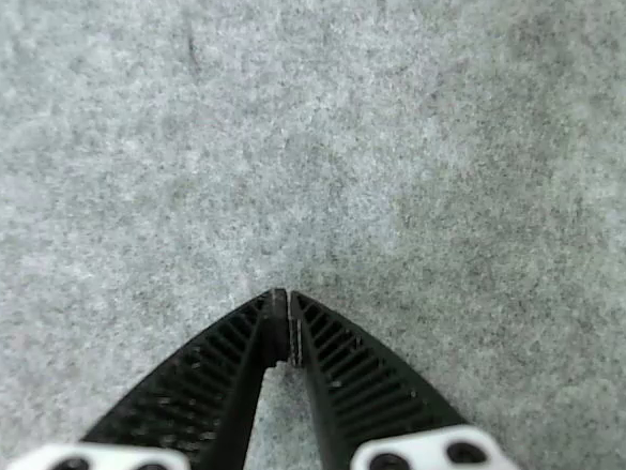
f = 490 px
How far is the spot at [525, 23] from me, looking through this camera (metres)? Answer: around 0.160 m
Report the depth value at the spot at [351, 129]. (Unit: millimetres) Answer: around 162 mm
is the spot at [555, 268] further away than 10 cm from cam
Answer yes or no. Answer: yes
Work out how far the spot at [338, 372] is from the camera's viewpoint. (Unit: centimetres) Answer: around 9.6 cm
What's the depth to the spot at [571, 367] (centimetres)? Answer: around 15.2 cm
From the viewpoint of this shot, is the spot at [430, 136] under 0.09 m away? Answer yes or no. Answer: no
